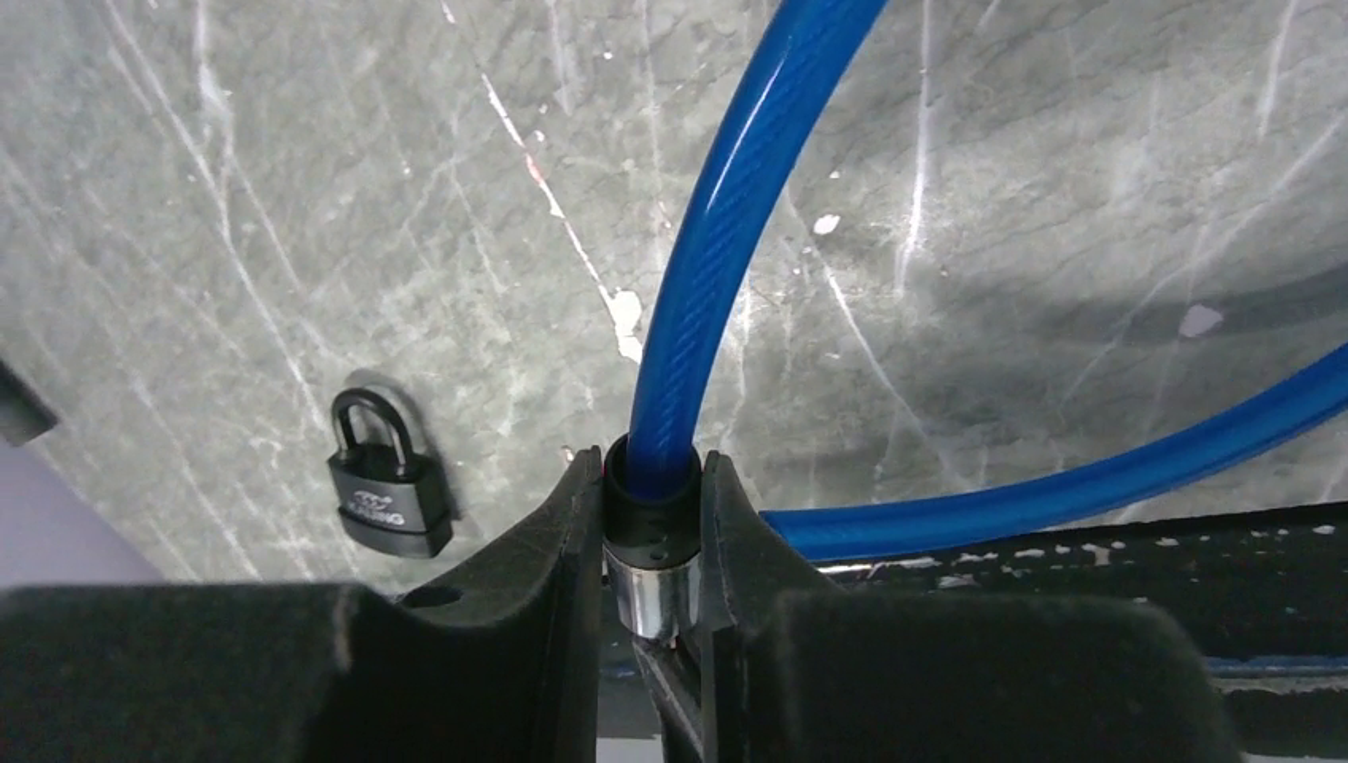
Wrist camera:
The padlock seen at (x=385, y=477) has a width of 2.0 inches.
